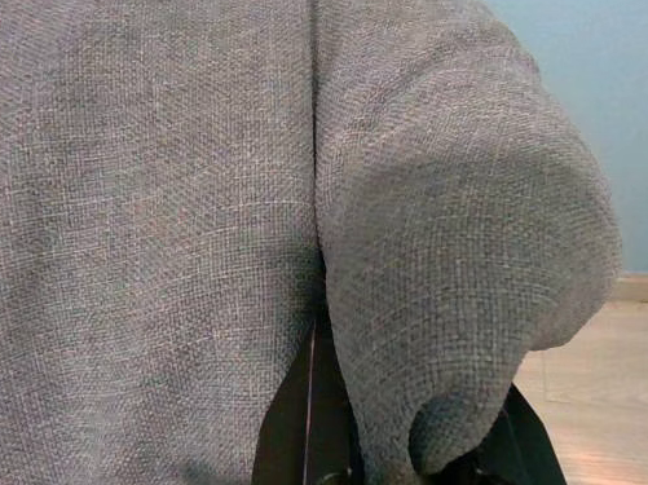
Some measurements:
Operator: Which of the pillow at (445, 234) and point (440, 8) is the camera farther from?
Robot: point (440, 8)
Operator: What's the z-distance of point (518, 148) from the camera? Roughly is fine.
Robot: approx. 7 centimetres
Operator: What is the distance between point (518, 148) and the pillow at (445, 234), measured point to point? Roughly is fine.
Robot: approx. 2 centimetres
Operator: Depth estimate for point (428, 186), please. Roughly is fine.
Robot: approx. 7 centimetres
